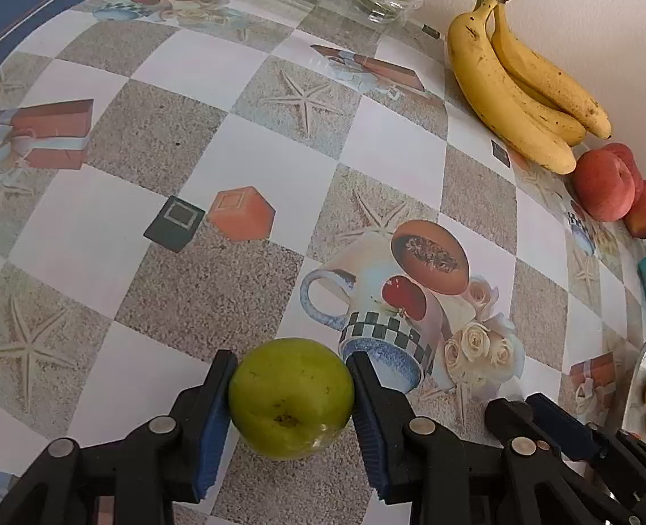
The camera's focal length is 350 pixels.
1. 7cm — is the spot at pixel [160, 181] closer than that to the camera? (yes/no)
No.
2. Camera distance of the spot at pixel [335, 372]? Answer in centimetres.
Approximately 9.8cm.
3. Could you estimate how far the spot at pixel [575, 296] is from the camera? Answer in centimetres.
Approximately 22.6cm.
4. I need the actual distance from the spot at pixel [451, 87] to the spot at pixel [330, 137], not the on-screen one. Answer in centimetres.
Approximately 15.9cm.
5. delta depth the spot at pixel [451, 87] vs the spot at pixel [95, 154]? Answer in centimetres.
Approximately 12.4cm.
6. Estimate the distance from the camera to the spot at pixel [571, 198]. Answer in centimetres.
Approximately 28.1cm.
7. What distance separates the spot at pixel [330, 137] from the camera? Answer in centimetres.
Approximately 19.3cm.
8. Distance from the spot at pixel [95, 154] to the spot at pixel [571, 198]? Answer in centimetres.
Approximately 39.1cm.
